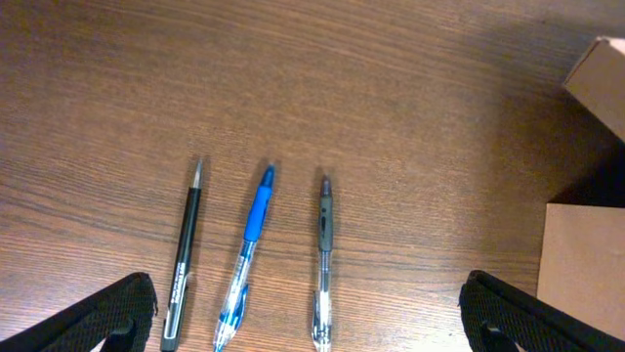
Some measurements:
**Question:** If the grey pen near (322,301) and the black pen near (170,338) are sorted by x with reverse=False, which ends up last, the grey pen near (322,301) or the black pen near (170,338)?
(A) the grey pen (B) the black pen
**Answer:** (A) the grey pen

**Question:** Moving the center of a region of interest from the black pen near (170,338) over to the grey pen near (322,301), is the horizontal move to the right or left?
(A) left (B) right
**Answer:** (B) right

